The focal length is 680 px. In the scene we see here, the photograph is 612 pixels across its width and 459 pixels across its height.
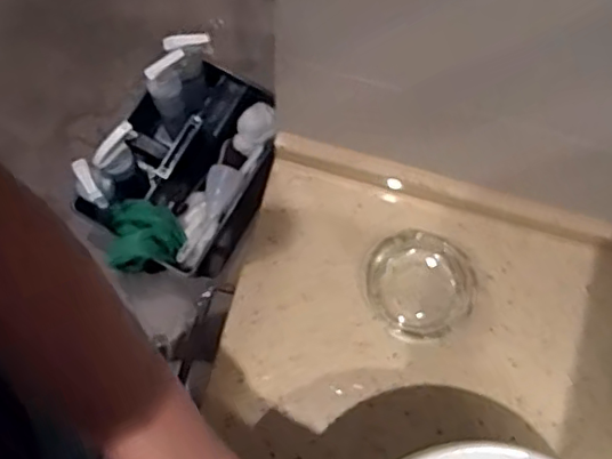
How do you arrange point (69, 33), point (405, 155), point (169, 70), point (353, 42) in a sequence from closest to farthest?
1. point (353, 42)
2. point (405, 155)
3. point (169, 70)
4. point (69, 33)

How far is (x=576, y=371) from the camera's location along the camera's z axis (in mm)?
684

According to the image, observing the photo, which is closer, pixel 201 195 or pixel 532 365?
pixel 532 365

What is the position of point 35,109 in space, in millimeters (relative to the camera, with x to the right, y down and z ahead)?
(-578, -258, 1450)

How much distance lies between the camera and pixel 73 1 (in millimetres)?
1522

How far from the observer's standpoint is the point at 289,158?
27.24 inches

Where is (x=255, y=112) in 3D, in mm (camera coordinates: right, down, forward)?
(-101, -232, 1346)

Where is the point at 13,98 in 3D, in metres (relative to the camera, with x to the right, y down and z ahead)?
(-0.630, -0.281, 1.455)

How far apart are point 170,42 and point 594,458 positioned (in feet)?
3.08

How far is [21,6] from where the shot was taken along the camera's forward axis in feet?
4.97

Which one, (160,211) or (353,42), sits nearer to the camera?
(353,42)

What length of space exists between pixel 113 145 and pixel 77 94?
0.36 metres

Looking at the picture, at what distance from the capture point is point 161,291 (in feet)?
4.48

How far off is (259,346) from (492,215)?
0.27m

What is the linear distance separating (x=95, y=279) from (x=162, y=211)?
3.123 ft

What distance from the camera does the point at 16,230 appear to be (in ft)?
1.08

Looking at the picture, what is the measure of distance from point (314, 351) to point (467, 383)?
0.501ft

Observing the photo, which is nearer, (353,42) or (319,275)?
(353,42)

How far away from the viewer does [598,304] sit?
2.316 feet

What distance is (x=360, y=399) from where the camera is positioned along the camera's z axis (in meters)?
0.67

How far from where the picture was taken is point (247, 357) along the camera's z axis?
0.67m

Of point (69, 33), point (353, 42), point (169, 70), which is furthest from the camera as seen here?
point (69, 33)

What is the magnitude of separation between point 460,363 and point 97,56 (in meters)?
1.14
